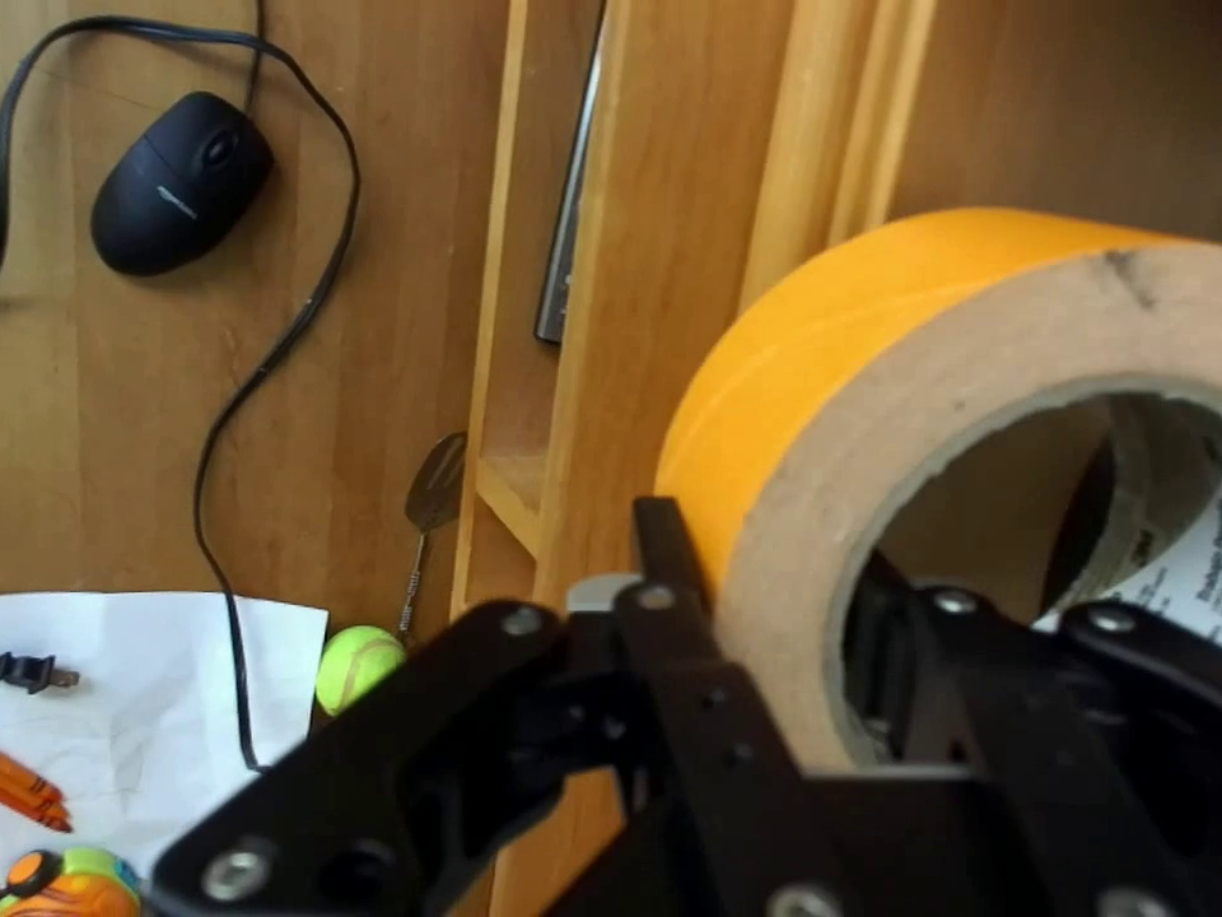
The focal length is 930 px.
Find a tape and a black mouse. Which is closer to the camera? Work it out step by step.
Tape: at (992, 345), depth ~ 12.5 cm
Black mouse: at (182, 186), depth ~ 47.7 cm
Compare the depths: 12.5 < 47.7
Closer to the camera: tape
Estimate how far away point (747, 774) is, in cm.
8.6
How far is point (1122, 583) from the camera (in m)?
0.182
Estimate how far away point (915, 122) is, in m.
0.172
